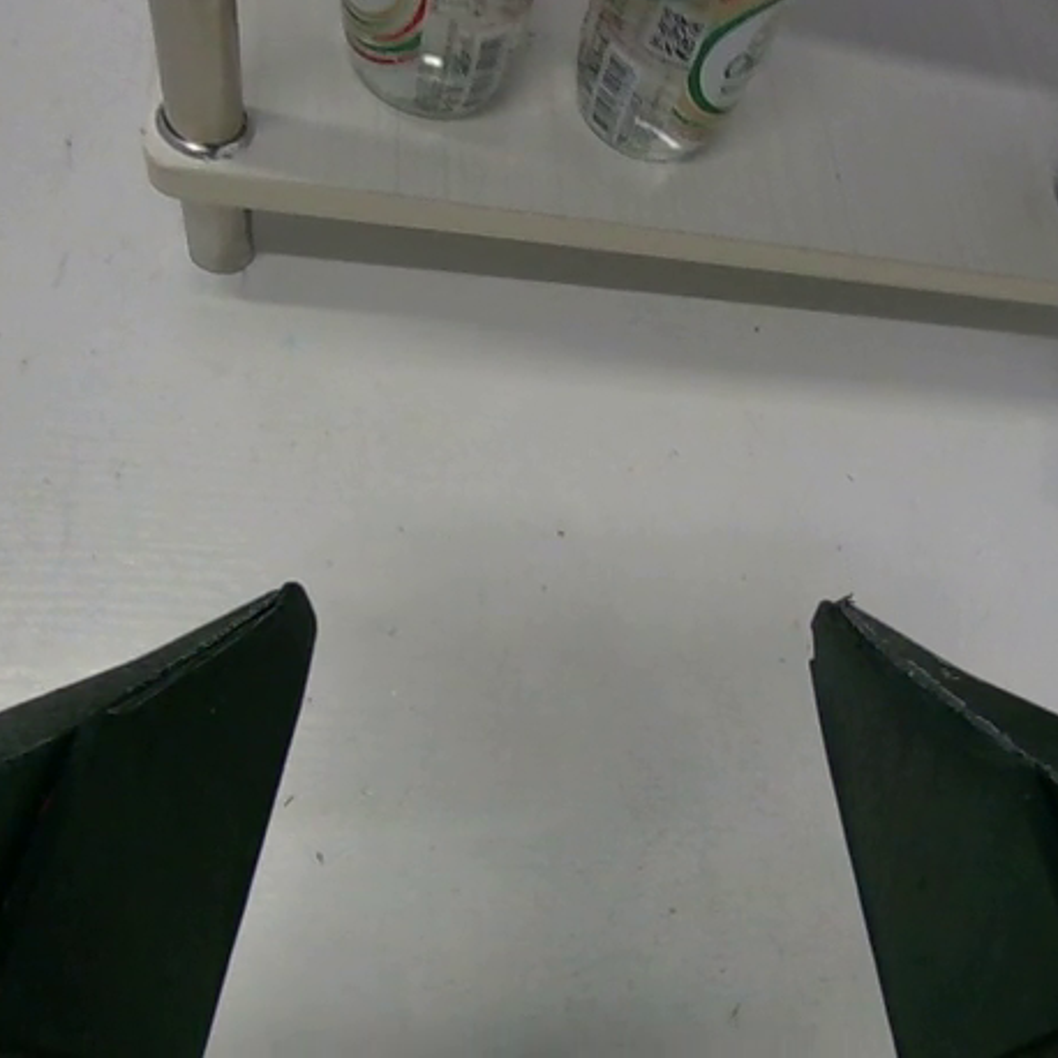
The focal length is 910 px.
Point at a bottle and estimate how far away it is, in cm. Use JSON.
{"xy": [430, 17], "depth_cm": 28.5}
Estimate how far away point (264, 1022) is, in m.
0.266
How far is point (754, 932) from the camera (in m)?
0.317
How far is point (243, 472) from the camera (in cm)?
32.7
